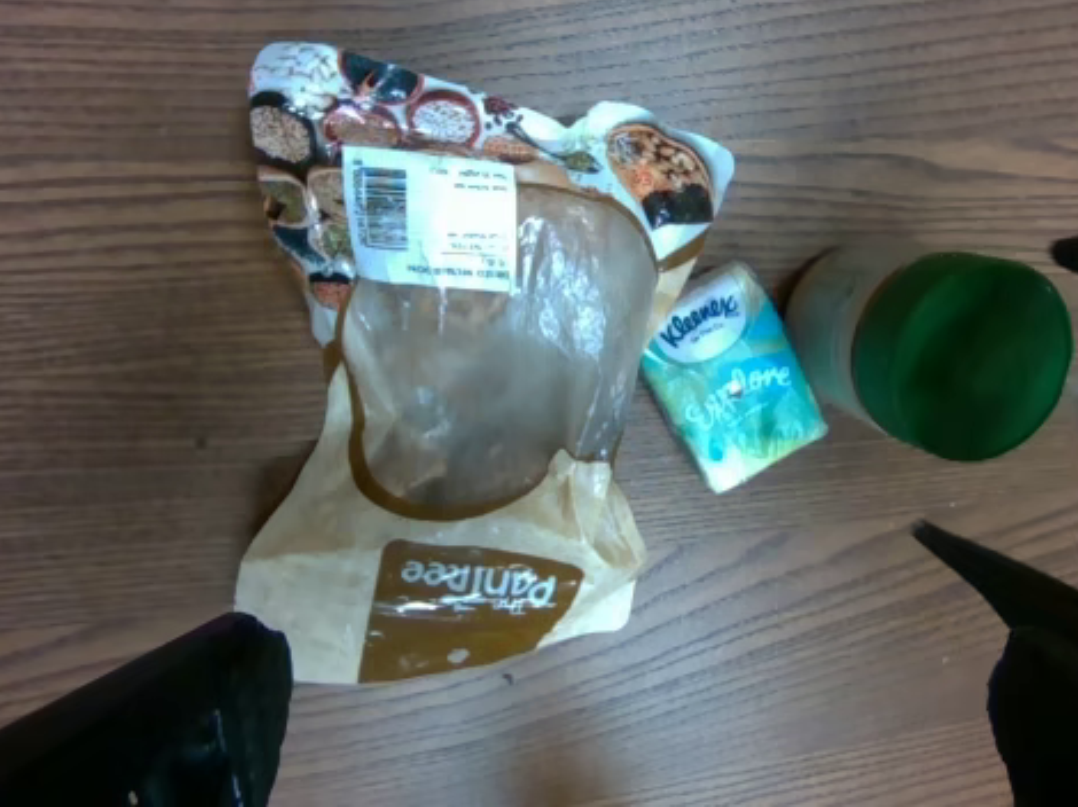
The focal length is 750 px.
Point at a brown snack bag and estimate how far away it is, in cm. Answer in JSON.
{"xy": [489, 230], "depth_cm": 22.2}
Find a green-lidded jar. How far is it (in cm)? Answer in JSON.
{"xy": [930, 328], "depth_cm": 22.7}
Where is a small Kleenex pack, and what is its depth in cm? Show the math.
Location: (719, 363)
Edge pixels: (686, 294), (771, 464)
Size in pixels = sqrt((771 - 686)^2 + (464 - 294)^2) = 190 px
True size: about 7.4 cm
Distance = focal length * true size / size in pixels = 750 * 7.4 / 190 = 29.2 cm
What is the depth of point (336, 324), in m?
0.236
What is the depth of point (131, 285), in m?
0.250
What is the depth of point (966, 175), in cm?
30.9
